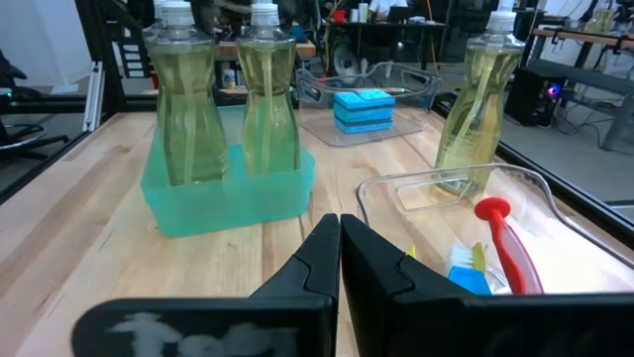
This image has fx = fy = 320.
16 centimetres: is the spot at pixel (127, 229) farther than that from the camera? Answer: yes
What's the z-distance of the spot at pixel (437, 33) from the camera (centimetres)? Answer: Close to 371 centimetres.
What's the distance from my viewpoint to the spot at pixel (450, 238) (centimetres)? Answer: 36 centimetres.
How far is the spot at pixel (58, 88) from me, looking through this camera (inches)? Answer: Around 124 inches.
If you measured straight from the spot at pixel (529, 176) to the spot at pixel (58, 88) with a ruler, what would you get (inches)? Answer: The distance is about 158 inches.
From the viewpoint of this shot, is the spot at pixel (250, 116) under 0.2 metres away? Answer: no
